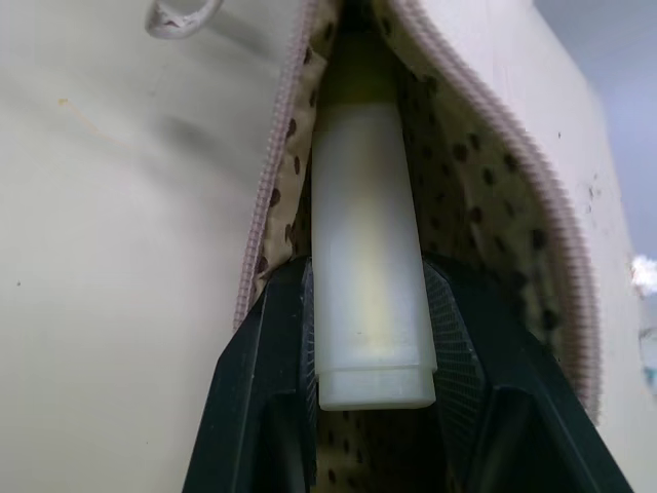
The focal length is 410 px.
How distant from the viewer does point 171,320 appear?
0.13m

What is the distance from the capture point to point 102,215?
0.399ft

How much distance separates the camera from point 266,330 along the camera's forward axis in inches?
2.64

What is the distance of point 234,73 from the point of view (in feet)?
0.56

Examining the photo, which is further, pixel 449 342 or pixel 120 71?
pixel 120 71

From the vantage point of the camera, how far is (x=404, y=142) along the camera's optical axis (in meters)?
0.10

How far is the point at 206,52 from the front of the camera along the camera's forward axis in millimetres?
163

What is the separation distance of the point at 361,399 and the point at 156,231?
8.9cm

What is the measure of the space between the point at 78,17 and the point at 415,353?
0.15 meters

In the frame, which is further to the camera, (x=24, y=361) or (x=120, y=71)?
(x=120, y=71)

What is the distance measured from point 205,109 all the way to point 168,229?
0.05 meters

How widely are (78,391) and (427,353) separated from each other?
3.59 inches

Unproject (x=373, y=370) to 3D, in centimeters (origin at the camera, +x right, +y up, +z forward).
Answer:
(0.9, -2.3, 7.6)

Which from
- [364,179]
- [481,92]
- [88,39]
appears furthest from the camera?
[88,39]

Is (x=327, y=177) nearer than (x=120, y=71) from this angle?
Yes

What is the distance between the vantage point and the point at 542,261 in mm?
69

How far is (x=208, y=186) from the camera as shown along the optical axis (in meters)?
0.15

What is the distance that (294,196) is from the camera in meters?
0.09

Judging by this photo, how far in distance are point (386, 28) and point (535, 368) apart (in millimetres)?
64

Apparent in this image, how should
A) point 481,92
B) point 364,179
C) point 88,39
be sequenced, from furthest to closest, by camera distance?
1. point 88,39
2. point 364,179
3. point 481,92

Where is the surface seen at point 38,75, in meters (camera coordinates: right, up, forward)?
(-0.085, 0.050, 0.119)

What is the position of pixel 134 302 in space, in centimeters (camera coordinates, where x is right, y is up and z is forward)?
(-5.7, -1.7, 12.1)
